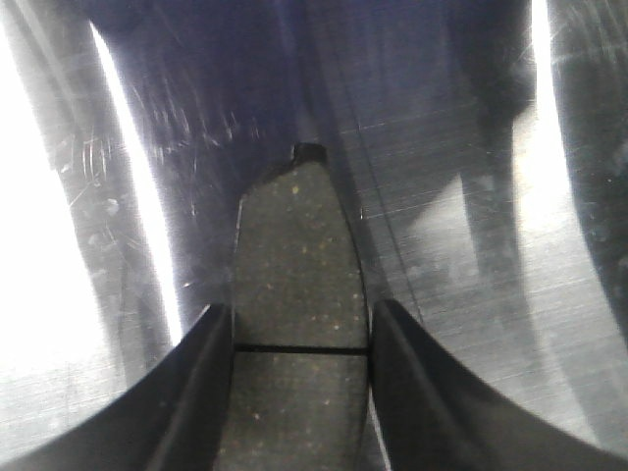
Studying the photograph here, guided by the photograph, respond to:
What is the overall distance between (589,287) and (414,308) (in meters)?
0.082

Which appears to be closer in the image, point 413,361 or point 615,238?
point 413,361

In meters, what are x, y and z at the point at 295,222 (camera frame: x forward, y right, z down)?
(0.125, -0.001, 0.002)

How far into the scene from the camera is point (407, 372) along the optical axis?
0.091m

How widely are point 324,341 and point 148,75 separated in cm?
17.7

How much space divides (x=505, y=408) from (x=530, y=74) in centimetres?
22.4

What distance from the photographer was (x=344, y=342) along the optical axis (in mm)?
115

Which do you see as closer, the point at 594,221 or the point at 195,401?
the point at 195,401

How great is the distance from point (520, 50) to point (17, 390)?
0.292 m

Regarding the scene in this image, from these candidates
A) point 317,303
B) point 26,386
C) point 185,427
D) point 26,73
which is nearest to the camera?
point 185,427

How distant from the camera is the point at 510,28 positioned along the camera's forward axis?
0.829 feet

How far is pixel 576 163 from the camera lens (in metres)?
0.239

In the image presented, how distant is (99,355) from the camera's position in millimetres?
226

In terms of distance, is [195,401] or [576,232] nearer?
[195,401]

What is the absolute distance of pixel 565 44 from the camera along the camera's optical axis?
0.251 metres

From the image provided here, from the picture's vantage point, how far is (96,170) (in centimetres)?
23.1

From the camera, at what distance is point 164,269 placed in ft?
0.750

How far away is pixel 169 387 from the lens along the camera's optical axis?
8.0 centimetres

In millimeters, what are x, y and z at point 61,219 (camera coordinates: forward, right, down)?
(227, -111, 3)

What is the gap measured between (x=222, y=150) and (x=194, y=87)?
0.114ft

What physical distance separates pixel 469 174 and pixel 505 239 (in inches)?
1.39

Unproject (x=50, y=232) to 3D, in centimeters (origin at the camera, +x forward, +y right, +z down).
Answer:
(22.6, -11.6, 0.9)

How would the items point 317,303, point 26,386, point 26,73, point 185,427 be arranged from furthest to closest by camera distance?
point 26,73 > point 26,386 > point 317,303 > point 185,427
